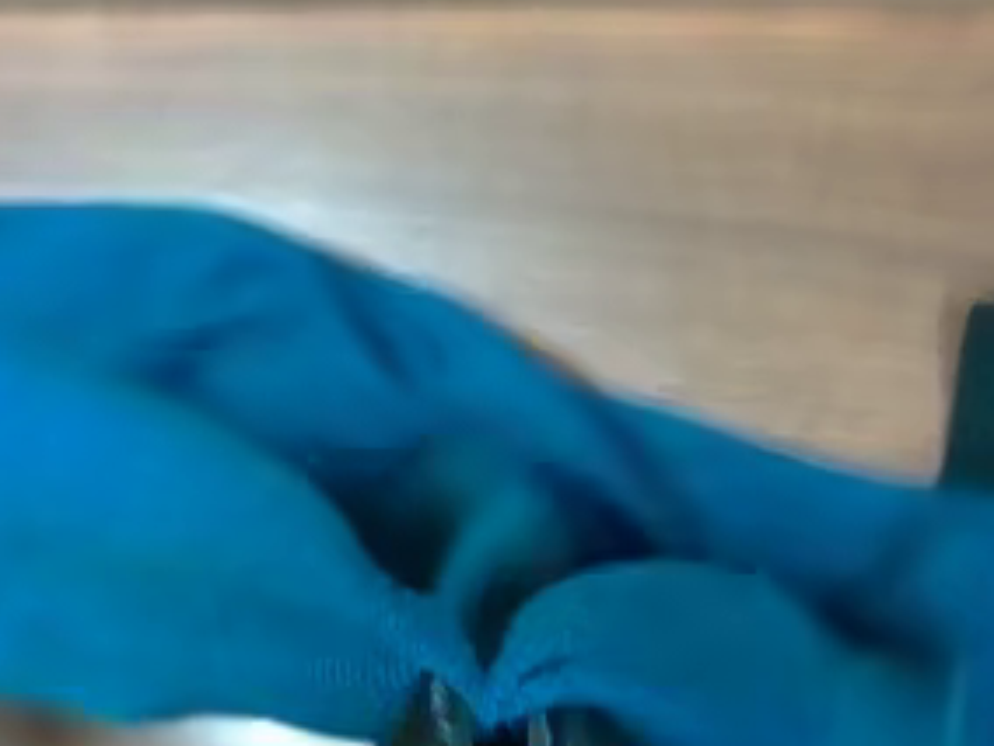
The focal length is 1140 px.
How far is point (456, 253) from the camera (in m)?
0.470
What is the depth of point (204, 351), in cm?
47.1
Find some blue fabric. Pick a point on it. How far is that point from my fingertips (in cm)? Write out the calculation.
Where the fingertips would meet: at (518, 723), depth ≈ 9.5 cm
Blue fabric: at (8, 471), depth ≈ 44.9 cm
Ahead = object depth - fingertip depth = 44.9 - 9.5 = 35.4 cm
Right of the fingertips ≈ -20.3 cm
Down from the fingertips ≈ 3.1 cm
Total distance = √(ahead² + right² + down²) = √(35.4² + (-20.3)² + 3.1²) = 40.9 cm
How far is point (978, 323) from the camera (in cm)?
38.5
